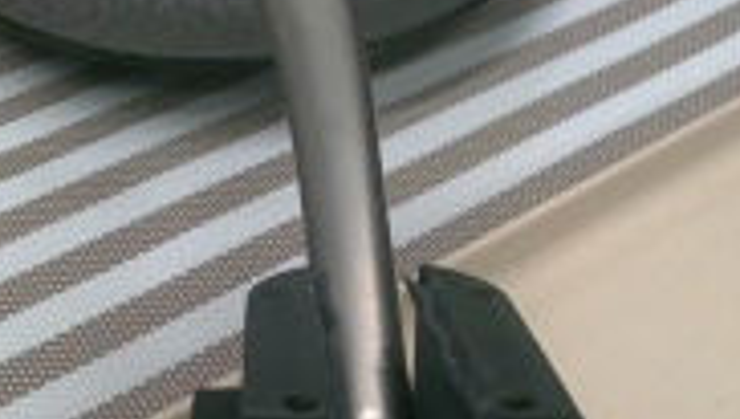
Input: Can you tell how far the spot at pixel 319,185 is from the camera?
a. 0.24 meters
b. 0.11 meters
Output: b.
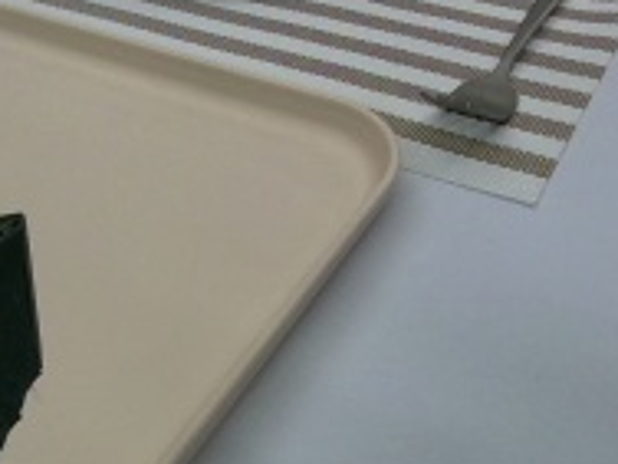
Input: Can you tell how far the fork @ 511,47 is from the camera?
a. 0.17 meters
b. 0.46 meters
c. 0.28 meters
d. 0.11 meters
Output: c.
